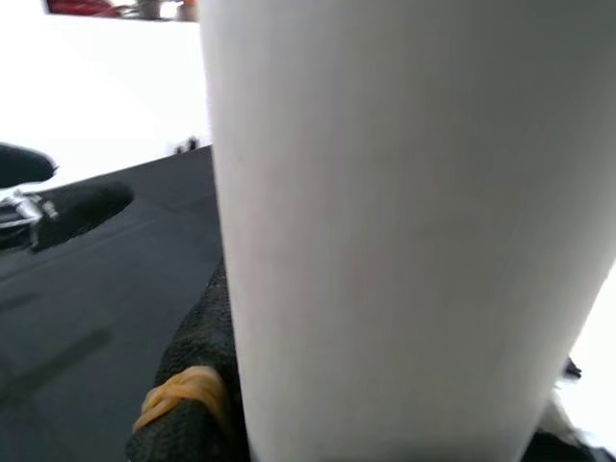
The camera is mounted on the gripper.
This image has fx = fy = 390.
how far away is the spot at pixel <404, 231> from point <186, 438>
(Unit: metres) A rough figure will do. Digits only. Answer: 0.04
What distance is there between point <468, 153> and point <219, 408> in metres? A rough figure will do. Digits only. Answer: 0.05
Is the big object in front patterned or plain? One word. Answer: Plain
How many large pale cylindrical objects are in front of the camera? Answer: There is one.
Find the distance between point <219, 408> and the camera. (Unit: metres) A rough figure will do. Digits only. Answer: 0.06
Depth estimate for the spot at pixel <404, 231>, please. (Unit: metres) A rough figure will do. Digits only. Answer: 0.04
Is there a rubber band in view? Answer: Yes, a tan one.
